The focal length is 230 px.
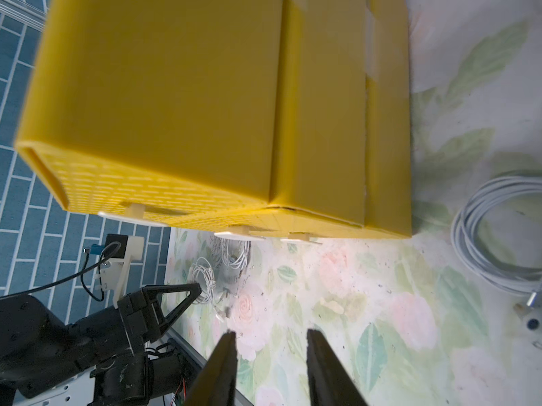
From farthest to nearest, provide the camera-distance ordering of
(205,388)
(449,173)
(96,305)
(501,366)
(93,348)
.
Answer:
(96,305)
(93,348)
(449,173)
(501,366)
(205,388)

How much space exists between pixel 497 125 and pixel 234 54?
18.7 centimetres

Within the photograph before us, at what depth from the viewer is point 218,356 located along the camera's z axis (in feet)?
0.25

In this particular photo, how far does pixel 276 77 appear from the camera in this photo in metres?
0.10

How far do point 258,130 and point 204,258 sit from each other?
1.433ft

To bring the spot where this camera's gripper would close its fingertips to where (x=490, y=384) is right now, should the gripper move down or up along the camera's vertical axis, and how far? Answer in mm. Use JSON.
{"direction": "down", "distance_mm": 53}

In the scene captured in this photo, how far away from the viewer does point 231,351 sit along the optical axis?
0.08 m

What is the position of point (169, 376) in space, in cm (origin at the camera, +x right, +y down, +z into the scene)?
(-19.2, 30.8, 41.8)

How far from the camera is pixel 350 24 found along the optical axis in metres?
0.15

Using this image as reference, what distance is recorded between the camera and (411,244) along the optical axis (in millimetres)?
191

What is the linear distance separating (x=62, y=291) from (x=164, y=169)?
2.531 feet

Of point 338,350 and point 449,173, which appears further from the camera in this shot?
point 338,350

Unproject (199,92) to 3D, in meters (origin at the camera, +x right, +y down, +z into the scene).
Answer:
(-0.024, -0.034, 0.077)

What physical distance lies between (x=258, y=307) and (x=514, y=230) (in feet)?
0.90

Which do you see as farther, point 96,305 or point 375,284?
point 96,305

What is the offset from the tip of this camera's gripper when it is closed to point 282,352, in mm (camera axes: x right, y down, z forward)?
(15, 118, 183)

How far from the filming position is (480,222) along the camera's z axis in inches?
6.34

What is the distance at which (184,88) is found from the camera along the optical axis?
0.07 metres

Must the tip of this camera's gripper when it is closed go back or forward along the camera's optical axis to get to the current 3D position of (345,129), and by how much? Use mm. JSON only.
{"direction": "forward", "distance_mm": 41}

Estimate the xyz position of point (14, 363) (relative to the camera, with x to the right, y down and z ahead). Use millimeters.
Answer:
(-237, 138, 199)

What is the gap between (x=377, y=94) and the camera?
16.5 centimetres

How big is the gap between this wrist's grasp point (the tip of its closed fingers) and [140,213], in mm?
96

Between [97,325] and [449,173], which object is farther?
[97,325]

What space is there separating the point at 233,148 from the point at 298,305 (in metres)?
0.23

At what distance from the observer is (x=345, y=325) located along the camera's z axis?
0.22 m

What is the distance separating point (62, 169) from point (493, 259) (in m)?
0.23

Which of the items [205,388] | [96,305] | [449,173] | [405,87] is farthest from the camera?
[96,305]
